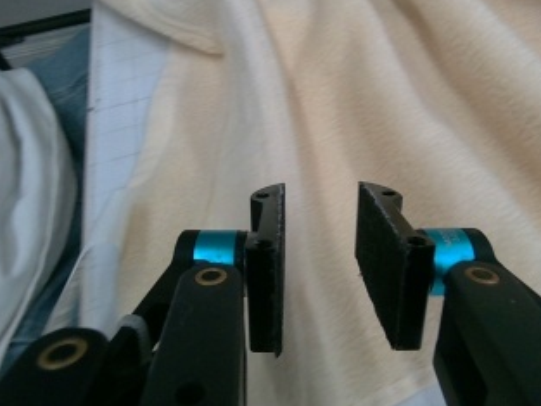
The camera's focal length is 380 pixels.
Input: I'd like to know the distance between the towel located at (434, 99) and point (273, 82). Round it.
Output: Approximately 8 cm
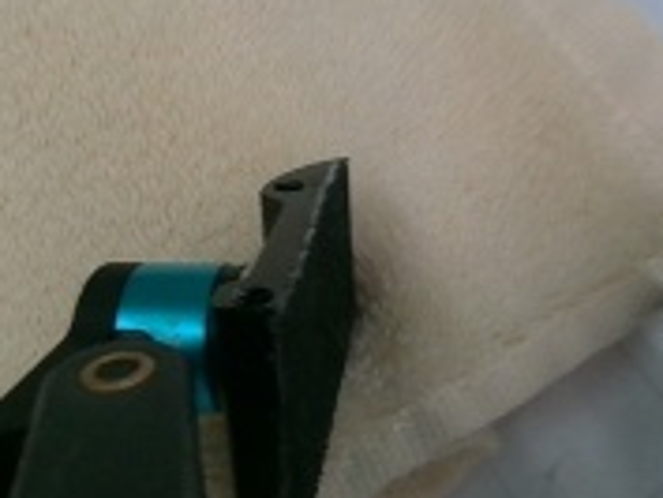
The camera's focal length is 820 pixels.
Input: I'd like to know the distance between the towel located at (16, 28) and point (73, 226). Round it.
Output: Approximately 5 cm
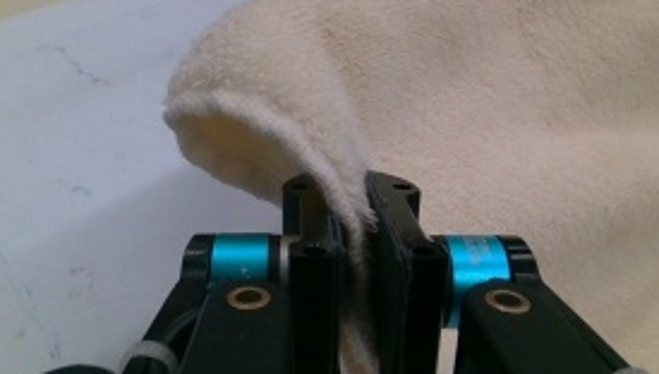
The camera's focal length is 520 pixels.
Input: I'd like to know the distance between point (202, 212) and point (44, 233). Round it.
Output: Approximately 6 cm
